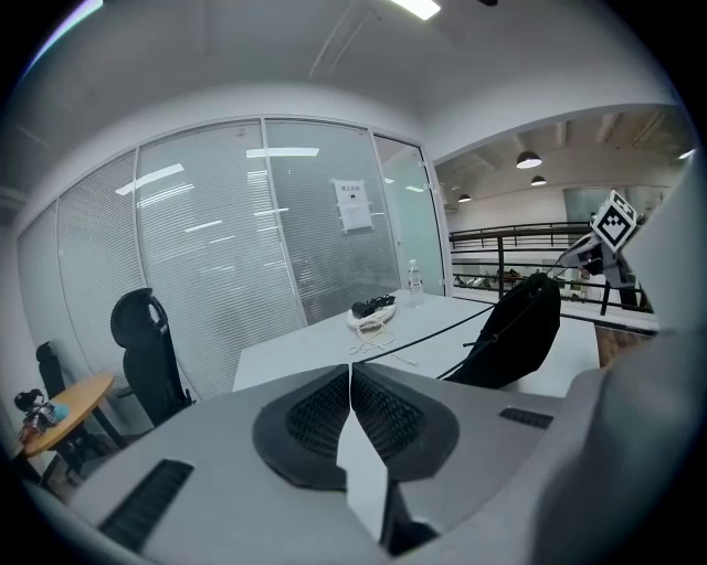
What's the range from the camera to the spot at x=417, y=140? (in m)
~1.774 m
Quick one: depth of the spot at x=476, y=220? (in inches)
~159.2 in
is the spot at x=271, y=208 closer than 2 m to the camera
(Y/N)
Y
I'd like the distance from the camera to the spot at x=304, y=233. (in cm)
~125.2 cm
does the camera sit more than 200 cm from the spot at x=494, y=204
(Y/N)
Y
